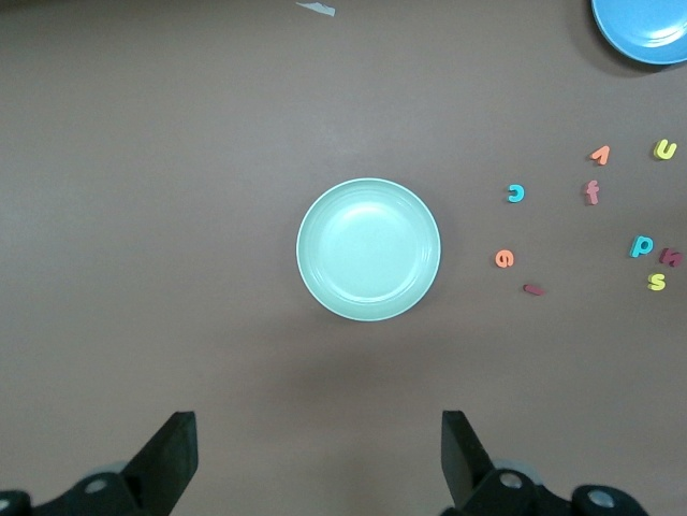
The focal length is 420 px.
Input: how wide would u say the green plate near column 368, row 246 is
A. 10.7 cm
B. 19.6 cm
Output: B
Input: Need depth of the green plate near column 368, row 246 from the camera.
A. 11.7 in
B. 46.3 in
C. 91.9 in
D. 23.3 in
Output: D
